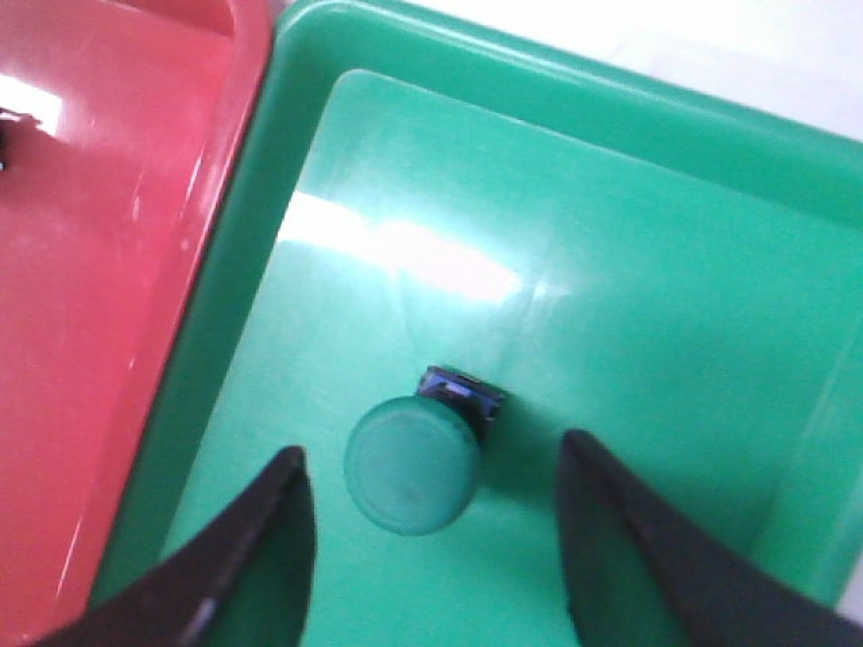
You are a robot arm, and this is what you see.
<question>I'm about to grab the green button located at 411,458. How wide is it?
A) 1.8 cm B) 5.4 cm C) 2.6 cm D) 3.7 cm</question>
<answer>D) 3.7 cm</answer>
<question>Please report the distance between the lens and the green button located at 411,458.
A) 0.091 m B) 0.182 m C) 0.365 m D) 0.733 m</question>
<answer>B) 0.182 m</answer>
